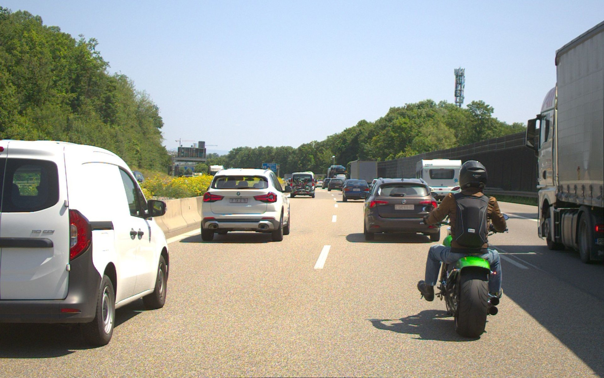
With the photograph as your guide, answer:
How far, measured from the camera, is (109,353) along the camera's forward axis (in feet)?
30.3

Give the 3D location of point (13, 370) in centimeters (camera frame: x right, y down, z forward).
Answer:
(-223, 143, 838)

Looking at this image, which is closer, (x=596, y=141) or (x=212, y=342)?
(x=212, y=342)

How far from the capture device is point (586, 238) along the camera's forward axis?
1972 cm

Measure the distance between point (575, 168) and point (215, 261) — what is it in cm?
709

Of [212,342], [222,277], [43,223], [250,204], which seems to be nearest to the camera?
[43,223]

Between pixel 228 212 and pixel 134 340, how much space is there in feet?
44.3

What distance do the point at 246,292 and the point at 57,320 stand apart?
6.17 m

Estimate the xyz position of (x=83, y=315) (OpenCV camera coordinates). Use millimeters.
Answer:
(-1715, 1021, 8536)

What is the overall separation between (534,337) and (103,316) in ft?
13.6

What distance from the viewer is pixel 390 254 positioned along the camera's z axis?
2142 centimetres

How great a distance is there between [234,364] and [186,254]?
11.8m

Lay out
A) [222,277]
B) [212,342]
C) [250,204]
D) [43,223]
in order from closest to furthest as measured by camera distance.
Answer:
[43,223], [212,342], [222,277], [250,204]

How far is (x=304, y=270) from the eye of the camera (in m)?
17.6

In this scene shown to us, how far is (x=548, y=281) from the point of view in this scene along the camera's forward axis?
15990 mm

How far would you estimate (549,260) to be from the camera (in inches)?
796

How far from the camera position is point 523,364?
886 centimetres

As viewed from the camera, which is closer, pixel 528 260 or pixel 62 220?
pixel 62 220

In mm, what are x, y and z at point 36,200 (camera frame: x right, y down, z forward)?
(-1978, 111, 8092)

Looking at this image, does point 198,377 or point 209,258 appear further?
point 209,258

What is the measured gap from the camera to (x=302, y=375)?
328 inches

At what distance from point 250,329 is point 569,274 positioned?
8.05 m

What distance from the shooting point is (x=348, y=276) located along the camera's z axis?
54.4 ft
